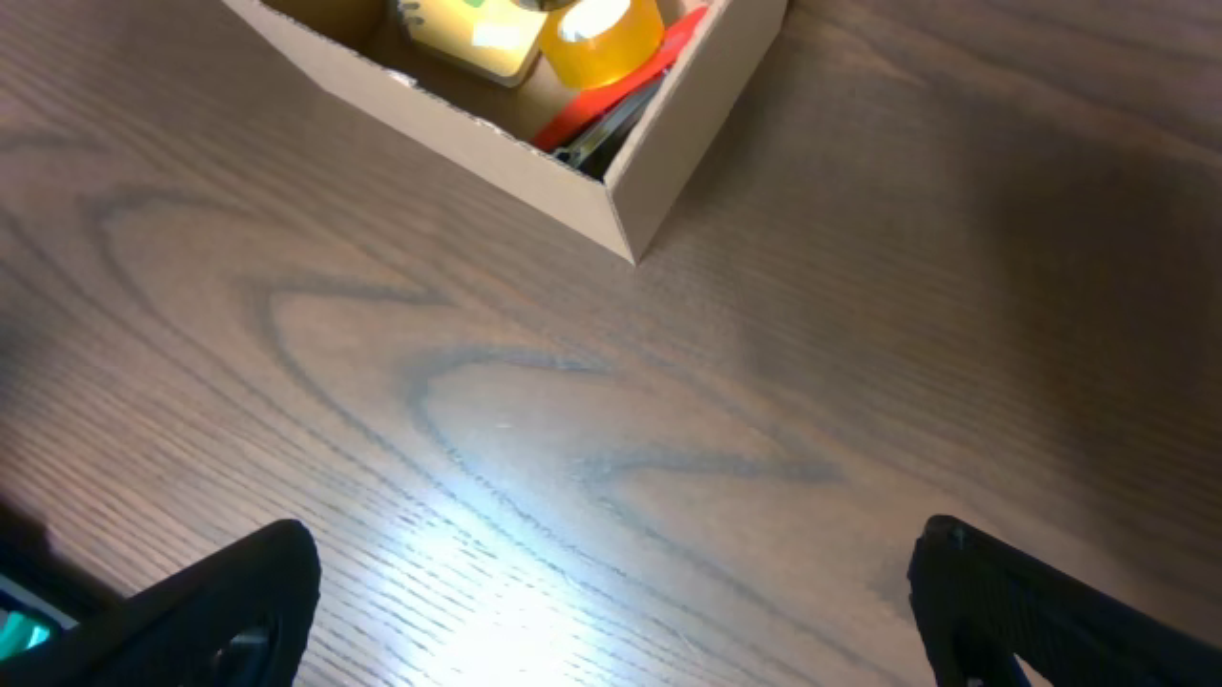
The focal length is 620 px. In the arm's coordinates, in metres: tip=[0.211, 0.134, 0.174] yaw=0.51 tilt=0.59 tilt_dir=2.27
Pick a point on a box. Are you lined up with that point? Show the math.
Box: pixel (434, 107)
Where the gripper would land: (661, 480)
Offset right in the picture ≈ -0.071 m
Offset up in the picture ≈ 0.130 m
Picture right, in the arm's axes = (cos(yaw), sin(yaw)) = (cos(0.51), sin(0.51)) = (0.873, 0.488)
Picture up, in the arm's axes = (-sin(yaw), cos(yaw)) = (-0.488, 0.873)
Move = offset right · picture right + offset up · picture up = -0.071 · (0.873, 0.488) + 0.130 · (-0.488, 0.873) = (-0.125, 0.079) m
Goal = tip + move = (0.211, 0.134) + (-0.125, 0.079) = (0.086, 0.213) m
Distance to move = √((-0.125)² + 0.079²) = 0.148 m
Lined up (within 0.02 m)? 0.148 ≥ 0.02, so no
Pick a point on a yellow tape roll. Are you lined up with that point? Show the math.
Yellow tape roll: pixel (600, 41)
Where the gripper would land: (661, 480)
Offset right in the picture ≈ -0.021 m
Offset up in the picture ≈ 0.184 m
Picture right, in the arm's axes = (cos(yaw), sin(yaw)) = (cos(0.51), sin(0.51)) = (0.873, 0.488)
Picture up, in the arm's axes = (-sin(yaw), cos(yaw)) = (-0.488, 0.873)
Move = offset right · picture right + offset up · picture up = -0.021 · (0.873, 0.488) + 0.184 · (-0.488, 0.873) = (-0.108, 0.150) m
Goal = tip + move = (0.211, 0.134) + (-0.108, 0.150) = (0.103, 0.284) m
Distance to move = √((-0.108)² + 0.150²) = 0.185 m
Lined up (within 0.02 m)? 0.185 ≥ 0.02, so no
